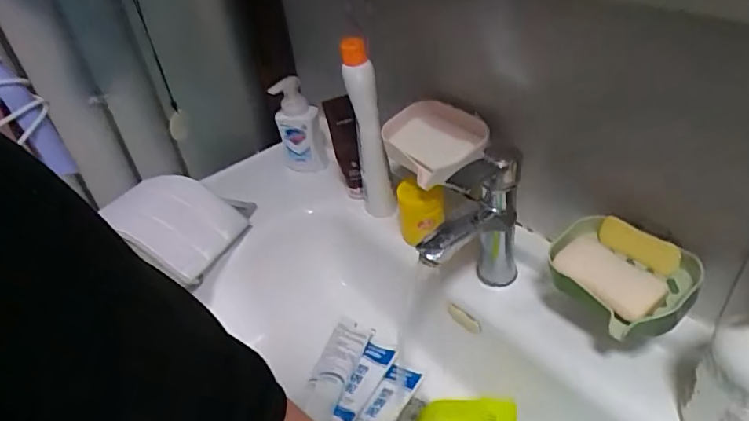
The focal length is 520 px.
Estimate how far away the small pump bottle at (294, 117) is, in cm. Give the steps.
Edge pixels: (286, 76), (311, 171)
Actual size ≈ 15.7 cm
Apparent size = sqrt((311 - 286)^2 + (171 - 76)^2) = 98 px
Distance from the camera = focal length * actual size / apparent size = 520 * 15.7 / 98 = 83.3 cm
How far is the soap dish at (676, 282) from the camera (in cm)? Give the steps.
Edge pixels: (551, 244), (689, 309)
Actual size ≈ 15.1 cm
Apparent size = sqrt((689 - 551)^2 + (309 - 244)^2) = 153 px
Distance from the camera = focal length * actual size / apparent size = 520 * 15.1 / 153 = 51.3 cm
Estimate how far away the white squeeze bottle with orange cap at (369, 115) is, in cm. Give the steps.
Edge pixels: (352, 36), (382, 217)
Actual size ≈ 24.3 cm
Apparent size = sqrt((382 - 352)^2 + (217 - 36)^2) = 183 px
Distance from the camera = focal length * actual size / apparent size = 520 * 24.3 / 183 = 69.0 cm
